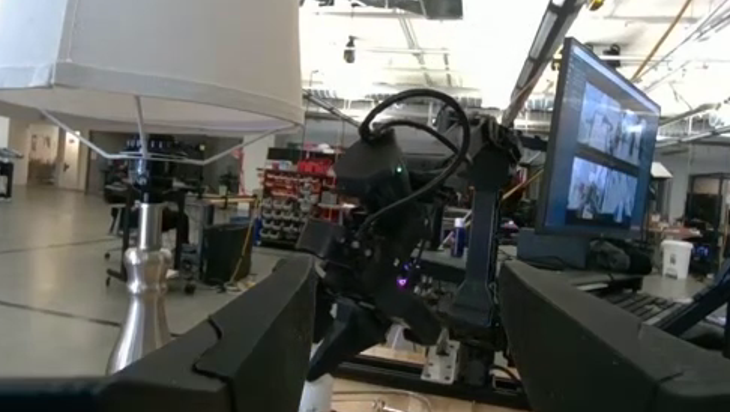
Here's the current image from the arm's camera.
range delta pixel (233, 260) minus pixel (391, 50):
-0.9 metres.
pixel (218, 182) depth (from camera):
5.1 metres.
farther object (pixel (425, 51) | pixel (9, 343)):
Pixel (425, 51).
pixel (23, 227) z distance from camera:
5.4 metres.
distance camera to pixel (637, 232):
1.5 metres.
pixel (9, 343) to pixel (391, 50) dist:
4.3 metres.
